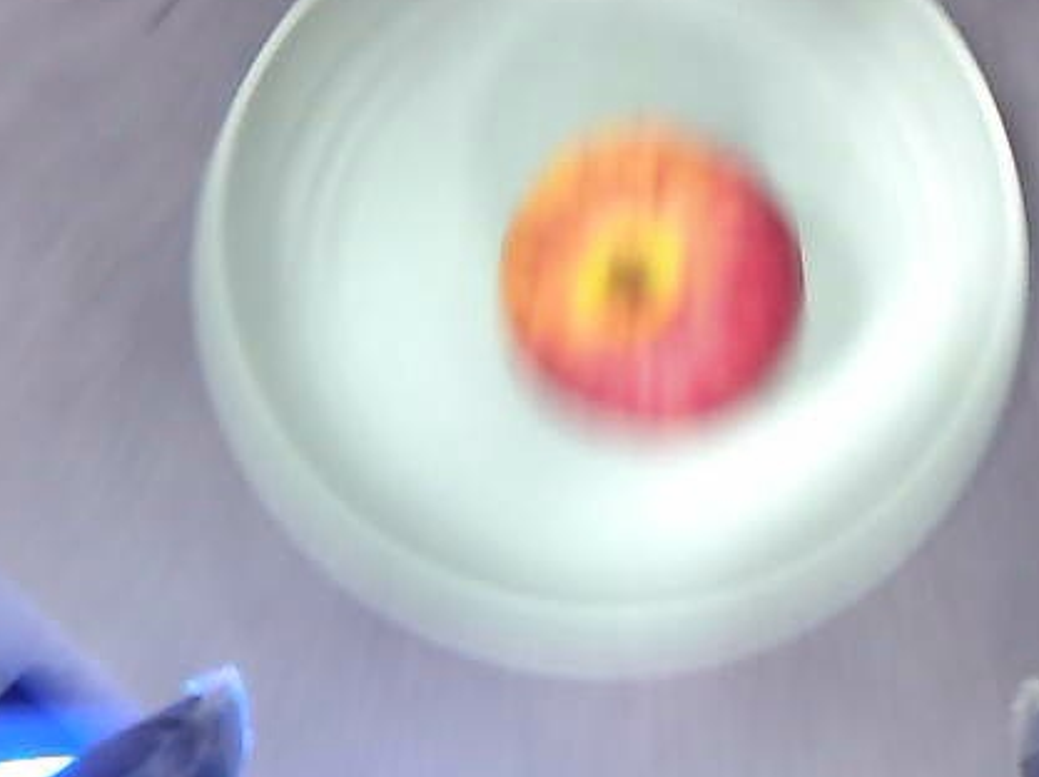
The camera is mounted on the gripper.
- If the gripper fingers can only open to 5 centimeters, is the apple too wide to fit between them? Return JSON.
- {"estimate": true}
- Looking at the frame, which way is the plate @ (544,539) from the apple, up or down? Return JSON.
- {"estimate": "down"}
